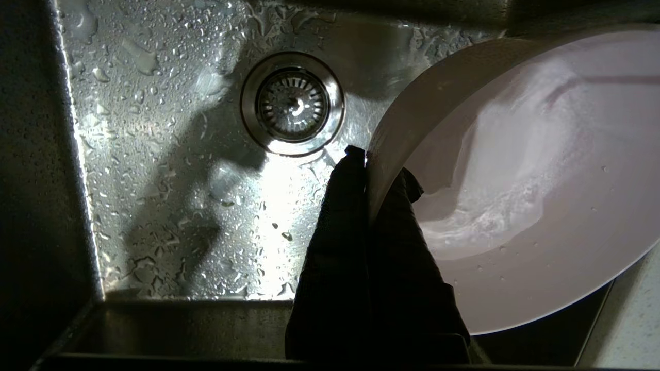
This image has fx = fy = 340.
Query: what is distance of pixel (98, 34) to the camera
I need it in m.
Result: 0.335 m.
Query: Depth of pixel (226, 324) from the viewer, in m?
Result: 0.433 m.
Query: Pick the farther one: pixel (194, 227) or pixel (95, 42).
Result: Pixel (194, 227).
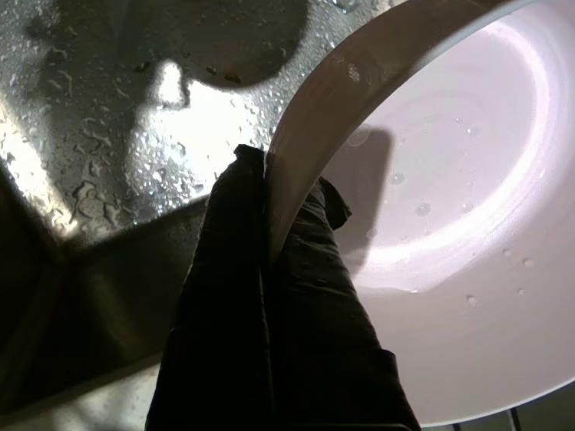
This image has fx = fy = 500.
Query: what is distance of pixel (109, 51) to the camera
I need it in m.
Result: 0.439 m.
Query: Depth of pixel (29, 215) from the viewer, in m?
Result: 0.471 m.
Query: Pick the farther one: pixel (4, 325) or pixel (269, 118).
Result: Pixel (269, 118).
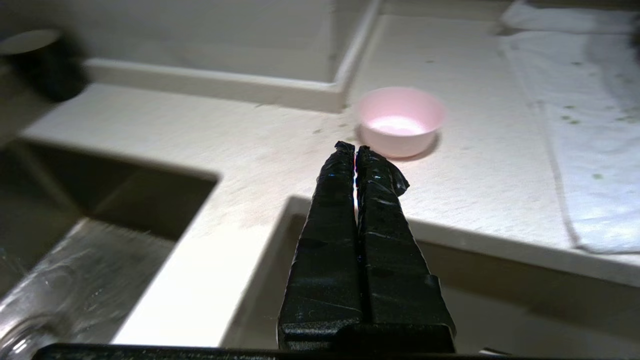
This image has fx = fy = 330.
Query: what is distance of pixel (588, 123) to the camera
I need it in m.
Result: 0.461 m.
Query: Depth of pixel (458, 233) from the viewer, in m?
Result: 0.365 m.
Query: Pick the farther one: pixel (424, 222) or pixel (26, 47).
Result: Pixel (26, 47).
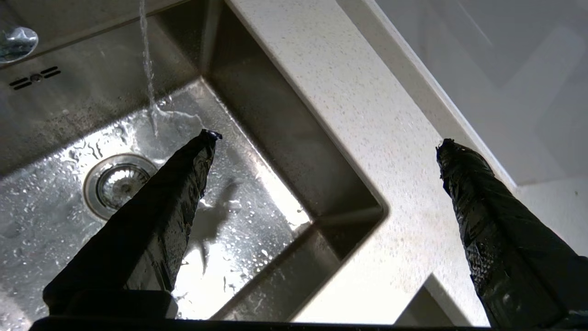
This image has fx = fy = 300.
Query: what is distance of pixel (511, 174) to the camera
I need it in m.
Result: 0.445 m.
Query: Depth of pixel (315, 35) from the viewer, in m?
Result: 0.453 m.
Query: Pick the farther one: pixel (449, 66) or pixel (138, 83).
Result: Pixel (138, 83).
